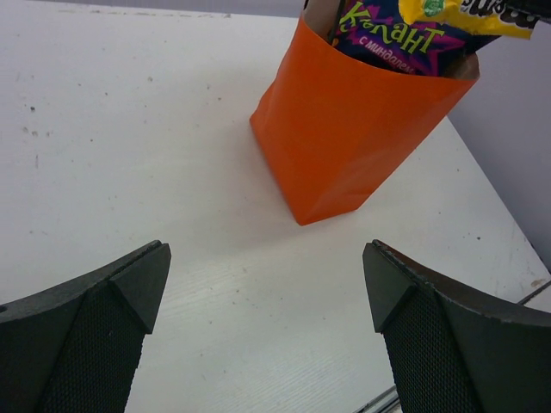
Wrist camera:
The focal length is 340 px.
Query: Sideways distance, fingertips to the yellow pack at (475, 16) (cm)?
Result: Approximately 15.7 centimeters right.
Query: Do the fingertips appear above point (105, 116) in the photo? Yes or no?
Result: No.
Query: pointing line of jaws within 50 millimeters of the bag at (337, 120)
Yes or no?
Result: no
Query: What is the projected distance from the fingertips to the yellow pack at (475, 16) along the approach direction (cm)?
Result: I'd say 19.4 centimeters.
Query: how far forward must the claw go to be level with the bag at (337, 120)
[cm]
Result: Looks like 21.4 centimeters.
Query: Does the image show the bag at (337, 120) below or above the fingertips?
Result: In the image, the bag at (337, 120) is above the fingertips.
